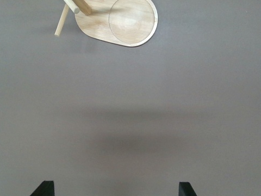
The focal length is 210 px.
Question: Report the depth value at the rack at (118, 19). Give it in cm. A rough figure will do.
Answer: 55 centimeters

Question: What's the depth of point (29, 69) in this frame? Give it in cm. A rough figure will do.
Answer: 60 centimeters

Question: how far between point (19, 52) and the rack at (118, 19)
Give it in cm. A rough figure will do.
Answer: 29 centimeters

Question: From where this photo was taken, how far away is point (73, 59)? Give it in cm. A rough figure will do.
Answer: 59 centimeters

